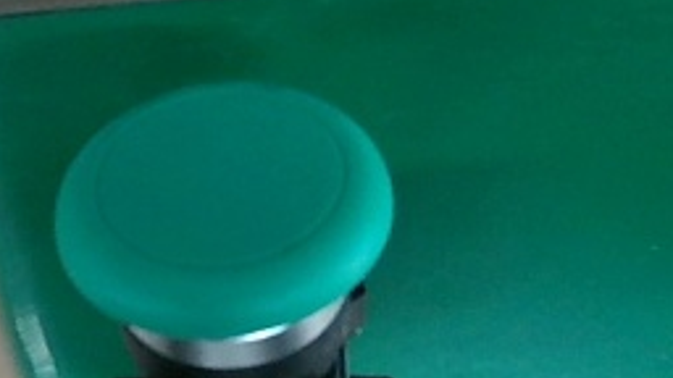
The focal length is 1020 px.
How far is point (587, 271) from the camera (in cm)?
19.1
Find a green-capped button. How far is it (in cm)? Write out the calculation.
Location: (230, 206)
Edges: (58, 246), (386, 173)
Size in the image = √((386 - 58)² + (246 - 173)²) = 336 px
Real size ≈ 4.0 cm
Depth = focal length · real size / size in the image = 1020 · 4.0 / 336 = 12.1 cm
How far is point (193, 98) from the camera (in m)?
0.136
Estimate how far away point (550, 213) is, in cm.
18.4
